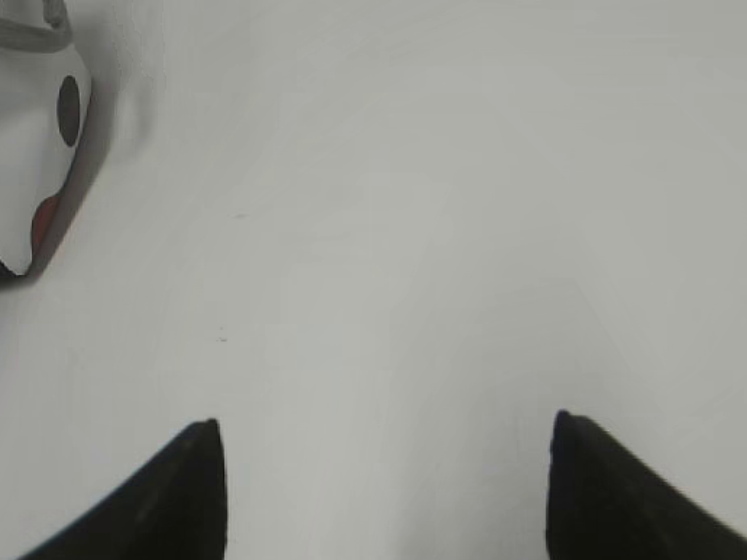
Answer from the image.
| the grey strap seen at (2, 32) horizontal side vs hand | left |
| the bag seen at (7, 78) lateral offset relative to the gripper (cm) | 22 to the left |
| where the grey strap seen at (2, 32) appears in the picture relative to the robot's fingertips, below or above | above |
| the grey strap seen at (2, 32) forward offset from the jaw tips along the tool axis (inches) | 13 |
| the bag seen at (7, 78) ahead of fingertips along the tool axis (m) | 0.35 |
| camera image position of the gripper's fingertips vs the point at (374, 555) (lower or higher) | higher |
